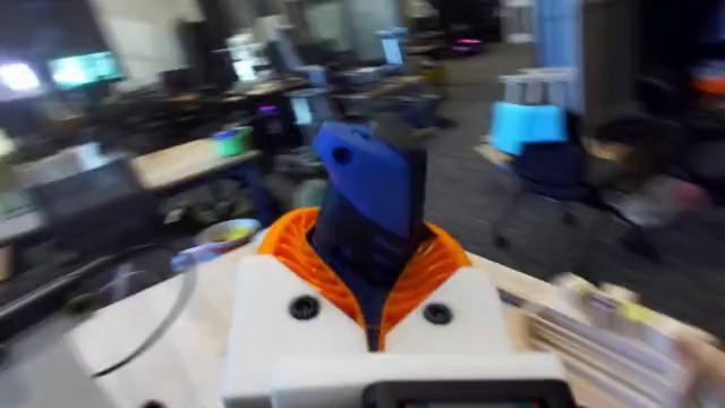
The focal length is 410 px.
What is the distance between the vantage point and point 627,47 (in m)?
2.262

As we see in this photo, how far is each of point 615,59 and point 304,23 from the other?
141.10 inches

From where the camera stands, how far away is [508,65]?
238.41 inches

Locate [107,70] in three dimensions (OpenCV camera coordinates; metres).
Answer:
(-2.998, -1.464, 4.764)

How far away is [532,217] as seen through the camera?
2.652 m

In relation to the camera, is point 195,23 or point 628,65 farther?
point 195,23

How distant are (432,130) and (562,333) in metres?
4.582

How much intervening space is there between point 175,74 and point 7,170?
3.241 m

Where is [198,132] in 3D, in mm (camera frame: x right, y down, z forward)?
(-1818, -710, 4472)

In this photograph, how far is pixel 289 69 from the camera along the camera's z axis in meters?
4.097

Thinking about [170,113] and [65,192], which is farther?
[170,113]

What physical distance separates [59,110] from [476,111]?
4792 millimetres

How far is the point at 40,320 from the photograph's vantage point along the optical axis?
313 mm

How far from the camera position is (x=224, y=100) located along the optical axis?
164.56 inches

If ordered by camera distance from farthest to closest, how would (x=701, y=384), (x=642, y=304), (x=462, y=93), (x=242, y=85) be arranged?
(x=462, y=93), (x=242, y=85), (x=642, y=304), (x=701, y=384)

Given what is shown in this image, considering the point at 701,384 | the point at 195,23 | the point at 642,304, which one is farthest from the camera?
the point at 195,23

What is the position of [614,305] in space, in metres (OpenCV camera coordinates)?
(0.309, 0.135, 0.517)

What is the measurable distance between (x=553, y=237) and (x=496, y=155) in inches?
38.60

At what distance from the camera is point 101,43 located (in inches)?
189.02

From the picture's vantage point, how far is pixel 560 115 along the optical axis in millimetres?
1785

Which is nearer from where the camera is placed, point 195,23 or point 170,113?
point 170,113

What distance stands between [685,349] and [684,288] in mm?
1726

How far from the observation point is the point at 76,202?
179.5 centimetres
